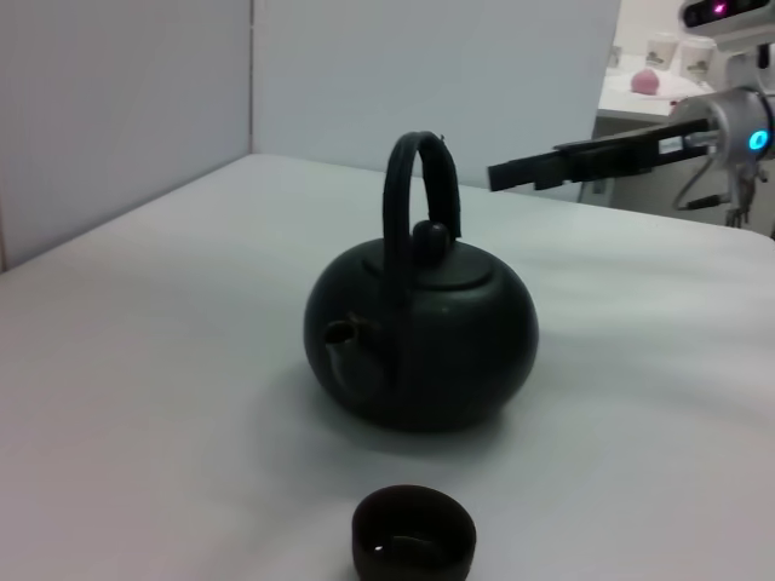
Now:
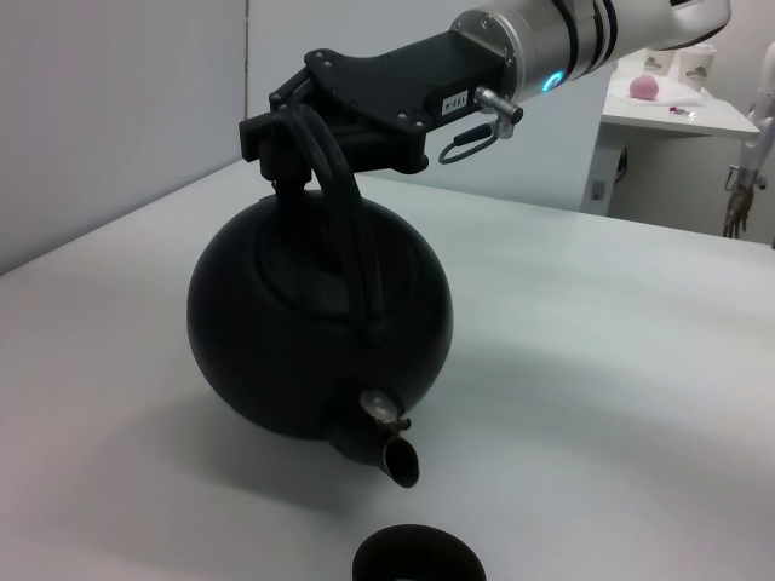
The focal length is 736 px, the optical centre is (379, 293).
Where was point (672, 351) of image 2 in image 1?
[663, 337]
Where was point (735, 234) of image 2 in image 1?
[737, 225]
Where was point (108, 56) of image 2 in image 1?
[114, 57]
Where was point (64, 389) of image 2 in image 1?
[77, 376]
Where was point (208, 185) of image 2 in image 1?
[213, 183]
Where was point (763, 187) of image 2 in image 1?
[765, 180]
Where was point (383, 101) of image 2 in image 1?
moved
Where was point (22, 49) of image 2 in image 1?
[32, 52]
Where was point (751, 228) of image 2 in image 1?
[753, 220]
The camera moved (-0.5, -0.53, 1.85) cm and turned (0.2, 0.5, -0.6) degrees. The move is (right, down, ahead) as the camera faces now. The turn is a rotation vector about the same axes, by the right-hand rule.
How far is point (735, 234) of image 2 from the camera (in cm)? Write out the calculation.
Match in image 1: (737, 225)
Lens distortion: small
Corrected for the turn = (737, 225) rotated by (-0.2, -0.5, 0.6) degrees = (730, 232)
Disparity in x = 730 - 735 = -5 px, too small to triangulate
Estimated depth ≈ 225.2 cm
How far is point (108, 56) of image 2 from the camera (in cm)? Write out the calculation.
Match in image 1: (114, 57)
Lens distortion: small
Corrected for the turn = (114, 57) rotated by (-0.2, -0.5, 0.6) degrees = (110, 56)
Disparity in x = 110 - 108 = 2 px, too small to triangulate
Estimated depth ≈ 61.3 cm
